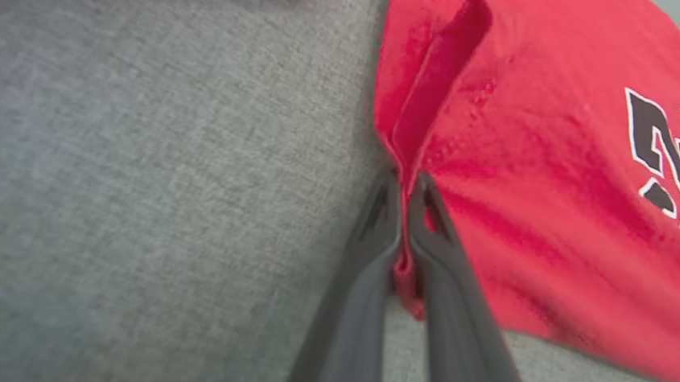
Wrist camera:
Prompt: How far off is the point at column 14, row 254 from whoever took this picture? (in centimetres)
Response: Maybe 7.8 centimetres.

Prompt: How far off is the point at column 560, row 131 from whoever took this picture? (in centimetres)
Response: Maybe 13.5 centimetres.

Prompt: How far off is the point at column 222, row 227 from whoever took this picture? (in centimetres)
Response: Maybe 9.3 centimetres.

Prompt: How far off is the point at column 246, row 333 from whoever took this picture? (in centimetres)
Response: Maybe 9.2 centimetres.

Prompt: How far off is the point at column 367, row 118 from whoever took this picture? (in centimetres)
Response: Maybe 11.2 centimetres.

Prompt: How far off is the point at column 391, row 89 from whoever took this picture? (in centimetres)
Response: Maybe 11.5 centimetres.

